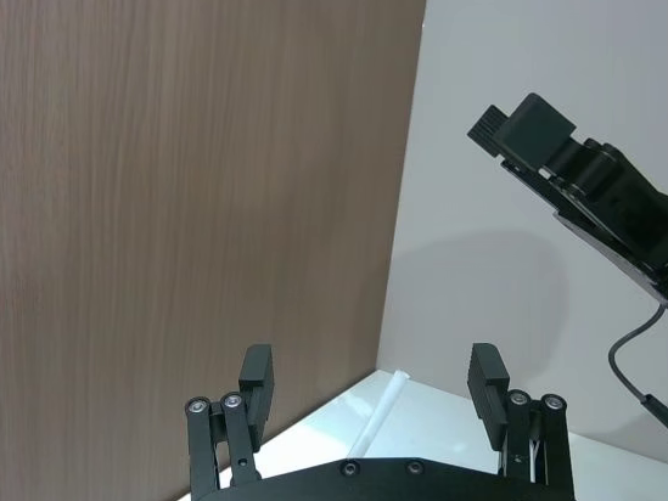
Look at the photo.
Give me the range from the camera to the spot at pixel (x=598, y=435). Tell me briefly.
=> 643 millimetres.
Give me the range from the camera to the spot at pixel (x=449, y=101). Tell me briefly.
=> 673 millimetres.
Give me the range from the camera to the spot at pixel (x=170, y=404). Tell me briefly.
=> 410 millimetres.
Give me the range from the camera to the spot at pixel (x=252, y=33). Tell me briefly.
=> 414 millimetres.
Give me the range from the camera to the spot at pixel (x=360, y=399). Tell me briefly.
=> 684 millimetres.
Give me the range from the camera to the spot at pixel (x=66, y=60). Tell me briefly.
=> 287 millimetres.
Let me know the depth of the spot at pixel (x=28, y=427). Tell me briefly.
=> The camera is 306 millimetres from the spot at pixel (x=28, y=427).
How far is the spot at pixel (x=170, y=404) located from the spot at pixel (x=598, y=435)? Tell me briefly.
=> 574 millimetres
